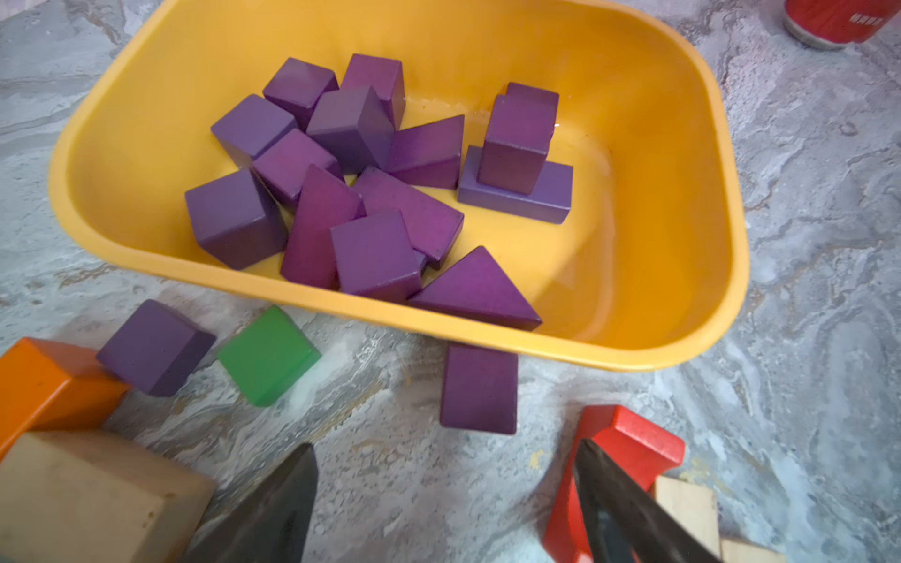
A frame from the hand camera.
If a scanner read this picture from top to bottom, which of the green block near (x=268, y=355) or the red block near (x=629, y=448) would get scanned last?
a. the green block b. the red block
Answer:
b. the red block
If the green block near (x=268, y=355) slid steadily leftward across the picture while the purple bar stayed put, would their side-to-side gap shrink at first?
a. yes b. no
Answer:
b. no
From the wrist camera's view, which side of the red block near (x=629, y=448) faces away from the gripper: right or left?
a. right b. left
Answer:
a. right
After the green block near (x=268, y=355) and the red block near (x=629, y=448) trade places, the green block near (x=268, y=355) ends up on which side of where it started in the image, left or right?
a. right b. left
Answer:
a. right
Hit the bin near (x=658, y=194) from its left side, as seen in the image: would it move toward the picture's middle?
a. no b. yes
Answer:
a. no
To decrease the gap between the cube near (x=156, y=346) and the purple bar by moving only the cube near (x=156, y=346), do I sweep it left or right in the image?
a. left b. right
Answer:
b. right
